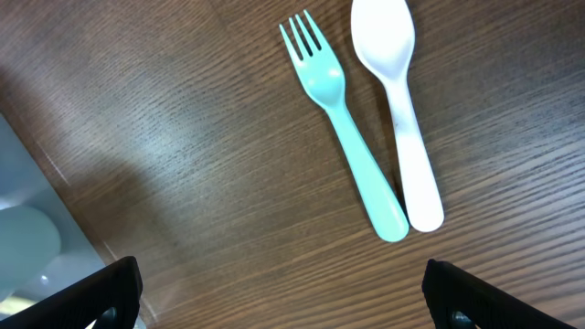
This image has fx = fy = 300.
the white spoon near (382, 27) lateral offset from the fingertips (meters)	0.051 to the right
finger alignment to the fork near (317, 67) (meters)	0.016 to the right, 0.050 up
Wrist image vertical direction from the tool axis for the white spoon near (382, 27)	up
